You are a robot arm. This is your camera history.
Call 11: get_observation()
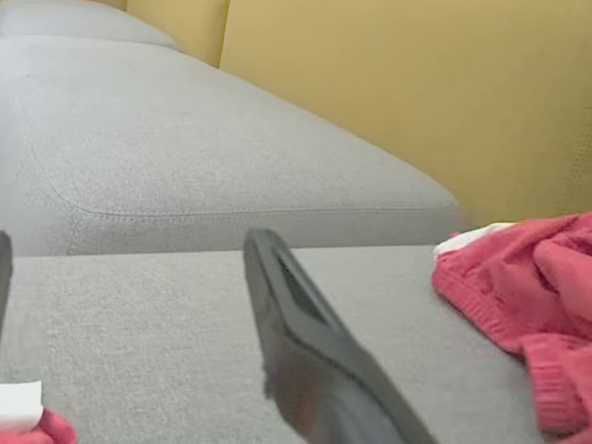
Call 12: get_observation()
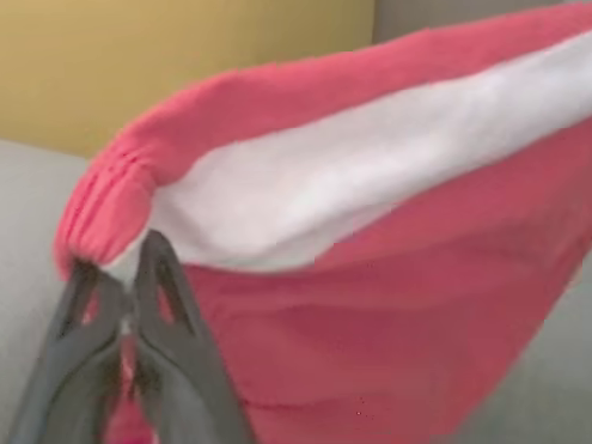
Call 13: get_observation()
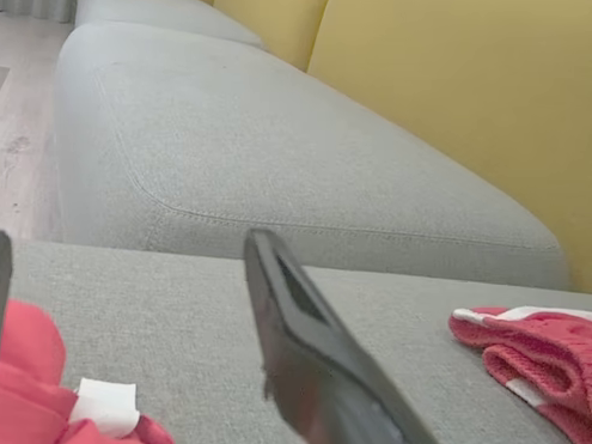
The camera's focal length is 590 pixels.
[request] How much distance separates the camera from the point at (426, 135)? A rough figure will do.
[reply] 46 inches
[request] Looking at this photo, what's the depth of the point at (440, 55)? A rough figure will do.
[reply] 46 inches
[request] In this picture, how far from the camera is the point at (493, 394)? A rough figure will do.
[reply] 14 inches
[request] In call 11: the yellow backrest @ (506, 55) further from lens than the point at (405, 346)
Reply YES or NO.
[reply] YES
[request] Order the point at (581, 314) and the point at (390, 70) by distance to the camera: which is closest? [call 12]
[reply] The point at (390, 70)
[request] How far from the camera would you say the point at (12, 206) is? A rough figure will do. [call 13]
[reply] 44 inches
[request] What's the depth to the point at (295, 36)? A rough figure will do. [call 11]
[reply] 52 inches
